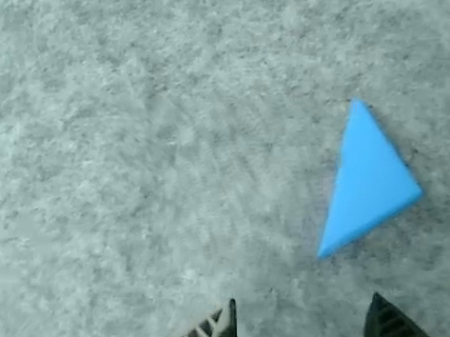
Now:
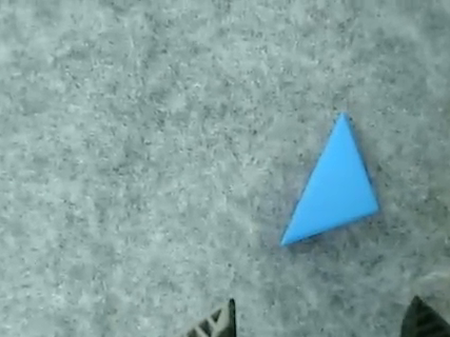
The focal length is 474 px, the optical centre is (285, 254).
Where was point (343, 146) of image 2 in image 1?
[364, 134]
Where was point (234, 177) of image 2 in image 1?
[253, 195]
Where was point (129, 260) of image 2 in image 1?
[160, 307]
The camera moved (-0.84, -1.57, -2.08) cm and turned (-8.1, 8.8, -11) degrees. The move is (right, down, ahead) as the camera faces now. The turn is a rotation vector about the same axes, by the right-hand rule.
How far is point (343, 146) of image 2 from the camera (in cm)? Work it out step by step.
In image 1: (364, 134)
Lens distortion: small
With the camera's turn undone = (364, 134) rotated by (8.1, -8.8, 11) degrees = (321, 74)
Parallax in y = 74 - 146 = -72 px
Pixels from centre = 74 - 254 = -180 px
Depth = (focal length * move down - pixels from centre * move ahead) / parallax = (474 * (-1.57) - (-180) * (-2.08)) / (-72) = (-744.18 - 374.4) / (-72) = -1118.58 / (-72) = 15.5 cm
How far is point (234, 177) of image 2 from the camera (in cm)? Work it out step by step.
In image 1: (253, 195)
Lens distortion: small
With the camera's turn undone = (253, 195) rotated by (8.1, -8.8, 11) degrees = (196, 111)
Parallax in y = 111 - 177 = -66 px
Pixels from centre = 111 - 254 = -143 px
Depth = (focal length * move down - pixels from centre * move ahead) / parallax = (474 * (-1.57) - (-143) * (-2.08)) / (-66) = (-744.18 - 297.44) / (-66) = -1041.62 / (-66) = 15.8 cm
